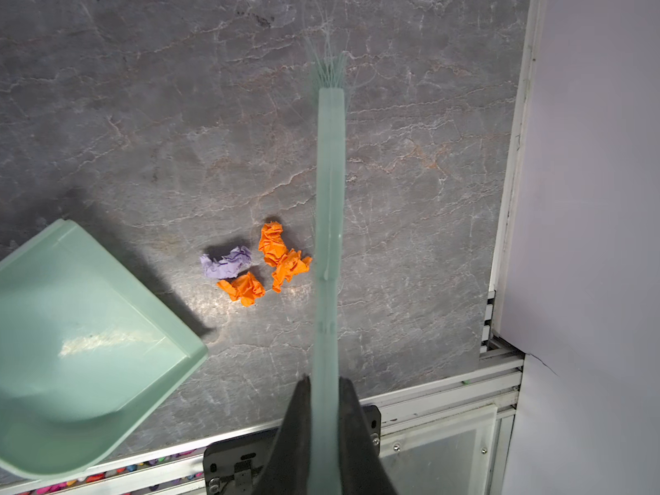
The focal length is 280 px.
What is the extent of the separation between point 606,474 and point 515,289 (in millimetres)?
209

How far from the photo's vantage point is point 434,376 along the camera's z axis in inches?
14.14

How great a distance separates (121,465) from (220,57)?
358mm

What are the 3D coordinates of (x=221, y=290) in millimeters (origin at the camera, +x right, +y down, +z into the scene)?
(-99, 36, 252)

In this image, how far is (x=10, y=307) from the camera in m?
0.194

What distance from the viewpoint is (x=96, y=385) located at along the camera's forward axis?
223 mm

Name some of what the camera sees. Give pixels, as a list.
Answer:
- brush (330,192)

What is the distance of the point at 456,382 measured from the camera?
14.70 inches

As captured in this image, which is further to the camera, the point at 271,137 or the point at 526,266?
the point at 526,266

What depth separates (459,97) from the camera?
0.904 ft

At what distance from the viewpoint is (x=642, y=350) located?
296 millimetres

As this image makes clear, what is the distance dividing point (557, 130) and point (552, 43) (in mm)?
93

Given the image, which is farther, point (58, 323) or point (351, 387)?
point (58, 323)

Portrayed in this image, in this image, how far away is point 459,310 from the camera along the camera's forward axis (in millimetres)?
344

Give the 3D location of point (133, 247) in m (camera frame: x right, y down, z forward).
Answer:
(-0.161, 0.000, 0.222)

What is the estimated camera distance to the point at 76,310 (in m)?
0.206

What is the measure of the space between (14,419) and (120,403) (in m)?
0.063

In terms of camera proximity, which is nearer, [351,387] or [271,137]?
[351,387]
